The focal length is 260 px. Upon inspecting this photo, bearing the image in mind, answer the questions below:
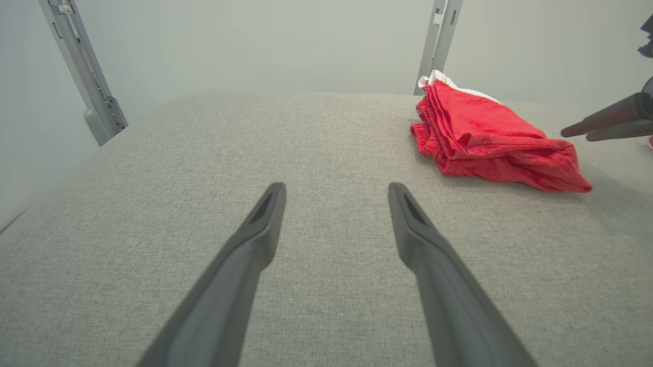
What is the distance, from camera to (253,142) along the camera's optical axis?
0.33 m

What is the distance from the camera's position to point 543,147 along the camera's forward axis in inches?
9.47

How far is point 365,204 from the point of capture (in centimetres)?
24.9

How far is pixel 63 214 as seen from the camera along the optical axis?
0.24 m

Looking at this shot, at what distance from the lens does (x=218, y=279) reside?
64mm

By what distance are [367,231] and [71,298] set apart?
23.3cm

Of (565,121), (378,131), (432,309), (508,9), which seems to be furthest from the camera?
(508,9)

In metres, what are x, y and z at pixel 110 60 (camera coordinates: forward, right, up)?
(0.725, -0.639, 0.365)

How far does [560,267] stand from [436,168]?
0.14 m

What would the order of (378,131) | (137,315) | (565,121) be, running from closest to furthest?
(137,315) < (378,131) < (565,121)

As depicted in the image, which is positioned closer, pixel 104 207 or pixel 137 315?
pixel 137 315

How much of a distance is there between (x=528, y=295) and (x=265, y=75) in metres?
0.78

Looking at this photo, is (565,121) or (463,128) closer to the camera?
(463,128)

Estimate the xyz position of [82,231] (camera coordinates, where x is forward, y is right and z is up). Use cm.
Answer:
(22.2, -21.7, -4.3)

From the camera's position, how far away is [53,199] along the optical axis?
0.26 meters

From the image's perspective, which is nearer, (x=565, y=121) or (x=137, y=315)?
(x=137, y=315)

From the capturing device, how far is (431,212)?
0.24m

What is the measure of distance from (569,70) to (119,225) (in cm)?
114.9

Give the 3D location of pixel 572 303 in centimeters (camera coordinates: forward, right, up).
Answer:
(19.2, 19.1, -9.3)

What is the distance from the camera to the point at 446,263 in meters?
0.07

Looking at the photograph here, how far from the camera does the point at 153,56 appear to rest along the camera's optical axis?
725mm

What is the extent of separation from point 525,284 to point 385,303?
0.12 m

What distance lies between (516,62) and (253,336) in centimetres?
96.6
